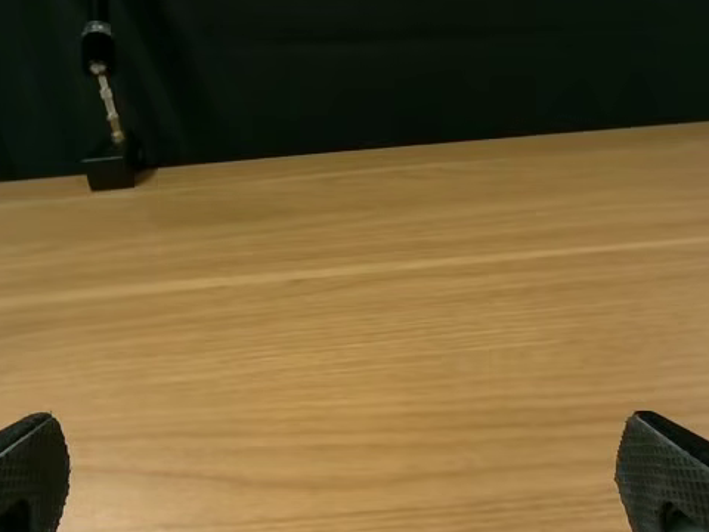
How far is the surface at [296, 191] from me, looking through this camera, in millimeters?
543mm
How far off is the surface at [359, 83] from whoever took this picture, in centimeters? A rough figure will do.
70cm
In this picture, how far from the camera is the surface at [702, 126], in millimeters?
617mm
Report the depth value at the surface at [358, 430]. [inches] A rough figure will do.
12in
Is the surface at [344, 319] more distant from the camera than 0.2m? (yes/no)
yes
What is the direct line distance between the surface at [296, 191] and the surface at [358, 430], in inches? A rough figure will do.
12in
